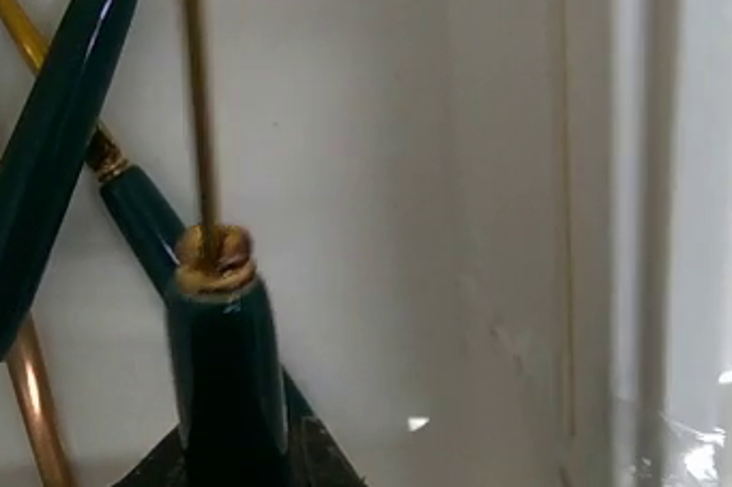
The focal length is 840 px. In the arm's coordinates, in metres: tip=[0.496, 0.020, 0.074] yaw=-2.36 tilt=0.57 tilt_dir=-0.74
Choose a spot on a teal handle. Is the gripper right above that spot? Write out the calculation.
Teal handle: at (20, 222)
Going straight down, the gripper lands at: (248, 431)
Offset right in the image ≈ -0.044 m
Offset up in the image ≈ 0.034 m
Image right, in the arm's axes = (cos(yaw), sin(yaw)) = (cos(-2.36), sin(-2.36)) = (-0.710, -0.704)
Image up, in the arm's axes = (-sin(yaw), cos(yaw)) = (0.704, -0.710)
Move = offset right * image right + offset up * image up = -0.044 * (-0.710, -0.704) + 0.034 * (0.704, -0.710) = (0.055, 0.007) m
Goal = tip + move = (0.496, 0.020) + (0.055, 0.007) = (0.551, 0.027) m
Distance to move = sqrt(0.055^2 + 0.007^2) = 0.055 m
Lined up (within 0.02 m)? 0.055 >= 0.02, so no
